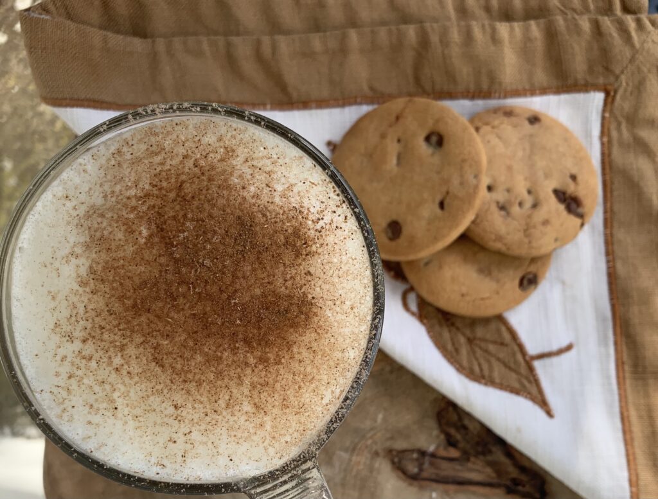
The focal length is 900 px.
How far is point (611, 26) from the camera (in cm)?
27.2
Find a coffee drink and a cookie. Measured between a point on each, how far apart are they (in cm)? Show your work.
Coffee drink: at (191, 300), depth ≈ 21.2 cm
Cookie: at (414, 174), depth ≈ 26.4 cm
Offset across the image ≈ 6.7 cm
Depth offset = 26.4 - 21.2 = 5.2 cm
Total distance = sqrt(offset across the image^2 + depth offset^2) = sqrt(6.7^2 + 5.2^2) = 8.5 cm
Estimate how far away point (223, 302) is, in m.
0.21
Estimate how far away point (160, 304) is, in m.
0.21
